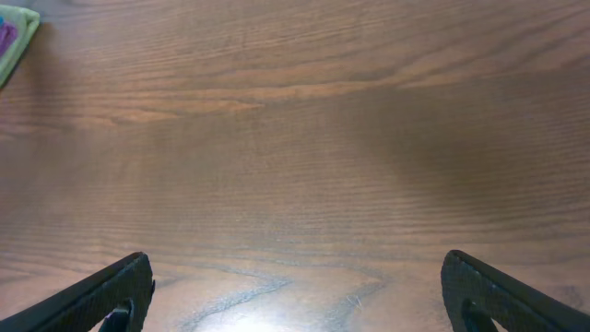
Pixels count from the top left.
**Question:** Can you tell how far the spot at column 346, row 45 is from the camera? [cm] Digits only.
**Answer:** 32.4

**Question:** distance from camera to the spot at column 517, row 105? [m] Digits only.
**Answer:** 0.262

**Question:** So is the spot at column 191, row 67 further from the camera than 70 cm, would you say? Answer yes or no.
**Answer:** No

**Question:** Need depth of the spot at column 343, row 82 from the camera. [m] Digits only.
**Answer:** 0.312

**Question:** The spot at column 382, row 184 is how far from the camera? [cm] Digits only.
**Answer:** 27.3

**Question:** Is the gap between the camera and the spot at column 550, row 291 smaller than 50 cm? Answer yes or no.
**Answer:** Yes

